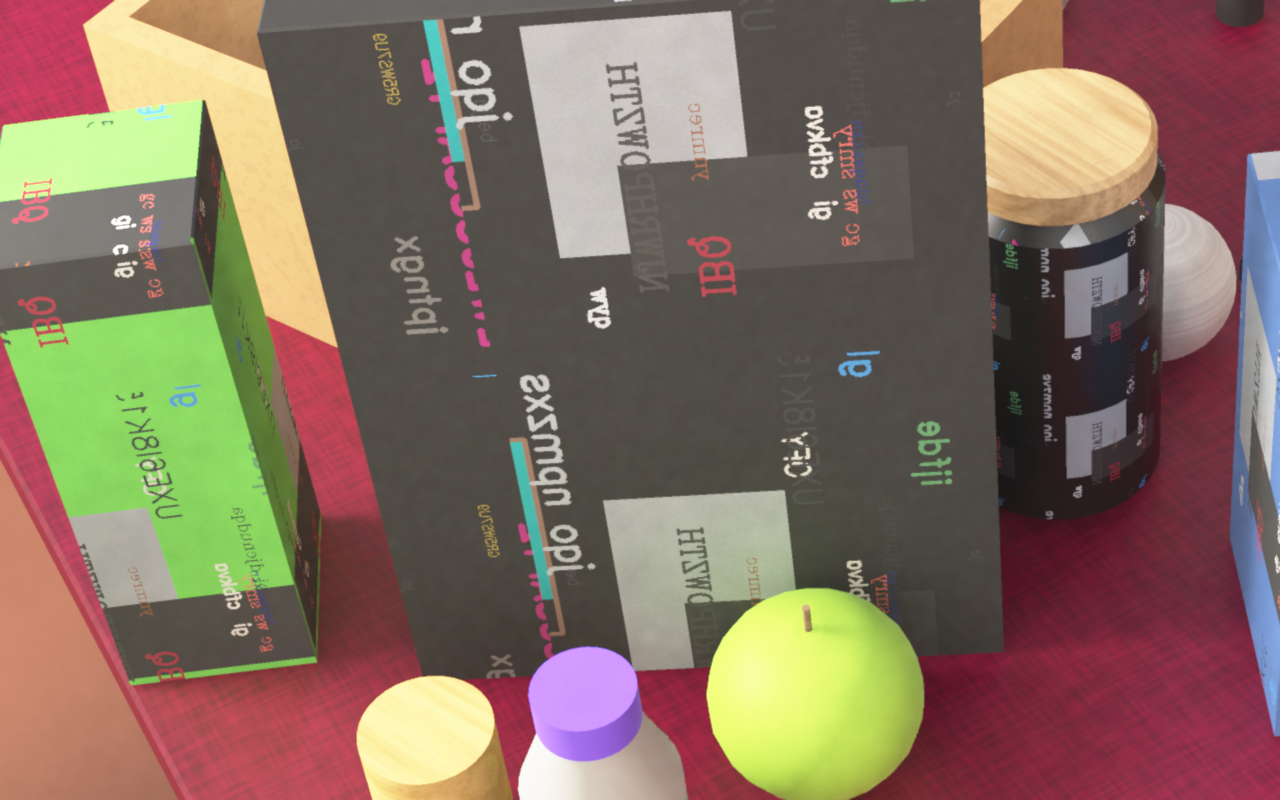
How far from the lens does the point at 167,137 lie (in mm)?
860

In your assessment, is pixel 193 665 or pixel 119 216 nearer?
pixel 119 216

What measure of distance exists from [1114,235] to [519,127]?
207 millimetres

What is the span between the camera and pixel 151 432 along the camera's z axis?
87.4 centimetres

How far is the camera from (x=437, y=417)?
0.854 m

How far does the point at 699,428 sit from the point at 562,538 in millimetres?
67

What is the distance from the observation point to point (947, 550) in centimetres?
88.8

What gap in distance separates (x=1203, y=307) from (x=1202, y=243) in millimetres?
23

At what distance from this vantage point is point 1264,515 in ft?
2.831

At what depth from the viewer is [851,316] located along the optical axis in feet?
2.688

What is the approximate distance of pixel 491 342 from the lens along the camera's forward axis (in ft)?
2.727

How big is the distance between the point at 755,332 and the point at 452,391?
9.5 centimetres

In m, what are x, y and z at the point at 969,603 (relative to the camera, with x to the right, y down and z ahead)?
(0.107, 0.066, 0.905)

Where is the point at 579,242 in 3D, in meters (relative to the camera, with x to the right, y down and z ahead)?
(-0.017, -0.045, 0.803)

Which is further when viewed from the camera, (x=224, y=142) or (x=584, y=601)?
(x=224, y=142)

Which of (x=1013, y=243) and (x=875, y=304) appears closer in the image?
(x=875, y=304)

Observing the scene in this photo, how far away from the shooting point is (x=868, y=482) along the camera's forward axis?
0.868 meters
